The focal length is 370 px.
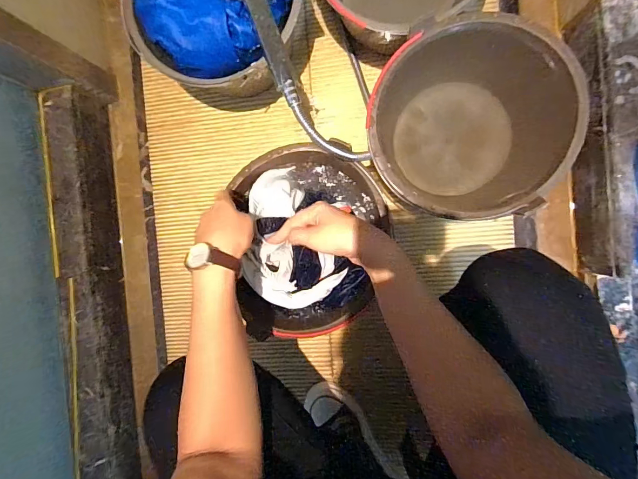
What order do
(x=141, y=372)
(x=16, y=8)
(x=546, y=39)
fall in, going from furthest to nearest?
(x=141, y=372), (x=16, y=8), (x=546, y=39)

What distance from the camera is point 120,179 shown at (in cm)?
78.1

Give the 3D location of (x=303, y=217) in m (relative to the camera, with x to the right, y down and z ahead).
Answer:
(-0.019, -0.027, 0.451)

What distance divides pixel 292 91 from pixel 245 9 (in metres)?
0.139

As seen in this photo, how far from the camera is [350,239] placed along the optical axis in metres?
0.403

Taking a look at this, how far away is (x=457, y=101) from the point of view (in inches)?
25.61

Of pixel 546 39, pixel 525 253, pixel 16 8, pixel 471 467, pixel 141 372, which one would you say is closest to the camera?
pixel 471 467

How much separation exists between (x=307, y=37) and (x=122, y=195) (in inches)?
20.03

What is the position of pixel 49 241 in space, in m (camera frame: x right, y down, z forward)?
(-0.529, 0.005, 0.695)

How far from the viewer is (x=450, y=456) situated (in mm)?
346

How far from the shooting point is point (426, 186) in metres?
0.663

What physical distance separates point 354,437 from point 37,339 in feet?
2.019

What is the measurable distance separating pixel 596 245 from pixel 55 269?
3.208 feet

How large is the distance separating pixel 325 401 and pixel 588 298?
1.536 feet

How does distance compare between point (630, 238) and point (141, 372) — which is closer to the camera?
point (630, 238)

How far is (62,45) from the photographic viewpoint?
0.658m

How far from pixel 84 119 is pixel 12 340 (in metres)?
0.427

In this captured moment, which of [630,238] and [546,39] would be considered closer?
[546,39]

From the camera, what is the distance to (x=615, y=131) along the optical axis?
584 millimetres

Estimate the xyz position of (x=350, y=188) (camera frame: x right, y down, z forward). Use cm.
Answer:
(4.9, -8.1, 59.1)

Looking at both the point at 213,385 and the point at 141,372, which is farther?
the point at 141,372

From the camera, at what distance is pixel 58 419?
687 millimetres

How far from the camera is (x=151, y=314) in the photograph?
2.599 feet
